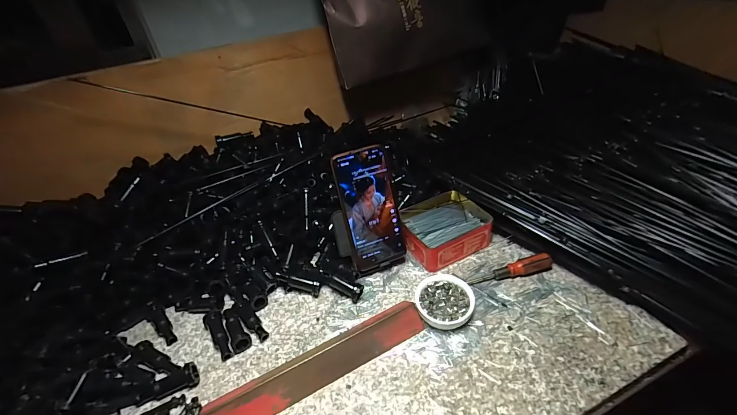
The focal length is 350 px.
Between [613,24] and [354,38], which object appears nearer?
[354,38]

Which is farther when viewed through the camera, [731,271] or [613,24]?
[613,24]

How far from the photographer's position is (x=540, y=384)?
0.373 metres

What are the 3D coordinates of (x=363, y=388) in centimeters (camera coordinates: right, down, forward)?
(-0.5, 20.0, 38.6)

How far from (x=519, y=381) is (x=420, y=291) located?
0.147m

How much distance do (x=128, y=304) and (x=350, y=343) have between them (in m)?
0.328

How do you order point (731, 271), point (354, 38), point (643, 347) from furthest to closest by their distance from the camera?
point (354, 38), point (643, 347), point (731, 271)

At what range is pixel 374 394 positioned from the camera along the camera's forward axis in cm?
37.9

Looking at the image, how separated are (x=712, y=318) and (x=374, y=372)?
0.360 metres

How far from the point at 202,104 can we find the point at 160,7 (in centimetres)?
44.5

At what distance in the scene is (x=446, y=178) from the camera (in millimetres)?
564

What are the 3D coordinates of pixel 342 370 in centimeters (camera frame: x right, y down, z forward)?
(-2.9, 18.7, 39.9)

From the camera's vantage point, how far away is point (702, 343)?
38.9 centimetres

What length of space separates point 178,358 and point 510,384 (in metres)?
0.395

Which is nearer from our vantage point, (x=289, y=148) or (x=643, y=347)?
(x=643, y=347)

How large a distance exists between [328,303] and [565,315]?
306 millimetres

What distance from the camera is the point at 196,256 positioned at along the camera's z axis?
530 mm

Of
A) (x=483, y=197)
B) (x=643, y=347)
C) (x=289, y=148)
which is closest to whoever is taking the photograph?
(x=643, y=347)

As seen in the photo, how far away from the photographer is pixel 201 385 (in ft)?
1.329

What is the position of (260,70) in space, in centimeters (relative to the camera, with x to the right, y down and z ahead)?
(-19.0, -24.0, 61.2)

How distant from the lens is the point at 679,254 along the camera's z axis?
0.382 m

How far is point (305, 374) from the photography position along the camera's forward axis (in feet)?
1.264

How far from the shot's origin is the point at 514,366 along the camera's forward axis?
0.390 meters
